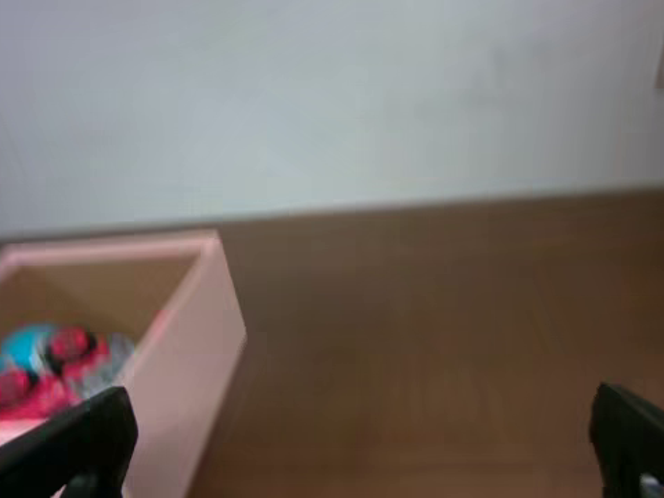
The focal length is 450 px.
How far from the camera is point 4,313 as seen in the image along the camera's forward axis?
1.235ft

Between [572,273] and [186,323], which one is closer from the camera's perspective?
[186,323]

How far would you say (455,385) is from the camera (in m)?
0.329

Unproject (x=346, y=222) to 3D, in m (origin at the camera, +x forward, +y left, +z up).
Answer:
(0.603, -0.020, 0.036)

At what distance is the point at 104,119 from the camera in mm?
612

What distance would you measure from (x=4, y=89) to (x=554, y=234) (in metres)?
0.719

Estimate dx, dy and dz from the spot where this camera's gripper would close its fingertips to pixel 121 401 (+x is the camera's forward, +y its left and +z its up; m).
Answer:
(0.001, 0.048, 0.002)

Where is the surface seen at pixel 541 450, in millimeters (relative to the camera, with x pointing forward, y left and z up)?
(273, -131, -126)

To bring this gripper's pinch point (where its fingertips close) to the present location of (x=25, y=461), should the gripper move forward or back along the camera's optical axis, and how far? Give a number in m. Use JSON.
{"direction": "back", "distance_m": 0.024}

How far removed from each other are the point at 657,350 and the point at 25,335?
483 millimetres

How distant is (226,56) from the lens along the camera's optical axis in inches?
22.09

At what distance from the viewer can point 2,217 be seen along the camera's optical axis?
27.51 inches

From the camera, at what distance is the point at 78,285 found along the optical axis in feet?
1.317

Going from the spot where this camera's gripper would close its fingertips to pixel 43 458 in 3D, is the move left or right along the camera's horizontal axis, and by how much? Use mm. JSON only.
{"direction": "left", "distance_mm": 51}

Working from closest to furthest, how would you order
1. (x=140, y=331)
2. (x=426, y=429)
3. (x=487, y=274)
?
(x=426, y=429)
(x=140, y=331)
(x=487, y=274)

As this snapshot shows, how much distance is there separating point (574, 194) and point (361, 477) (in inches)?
19.57

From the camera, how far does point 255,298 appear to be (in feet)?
1.538

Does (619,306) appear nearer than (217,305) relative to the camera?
No

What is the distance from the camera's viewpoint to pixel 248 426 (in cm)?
32.2

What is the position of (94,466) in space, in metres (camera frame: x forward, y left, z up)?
(0.087, 0.045, -0.042)

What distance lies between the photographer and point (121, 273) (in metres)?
0.392

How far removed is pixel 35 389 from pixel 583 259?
1.598ft

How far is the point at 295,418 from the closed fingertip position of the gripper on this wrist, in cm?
24.7

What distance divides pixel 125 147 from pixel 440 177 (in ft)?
1.437

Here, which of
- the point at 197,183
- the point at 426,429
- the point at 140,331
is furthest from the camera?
the point at 197,183

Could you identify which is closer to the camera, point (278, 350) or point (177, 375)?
point (177, 375)

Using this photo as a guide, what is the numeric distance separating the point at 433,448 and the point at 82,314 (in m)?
0.329
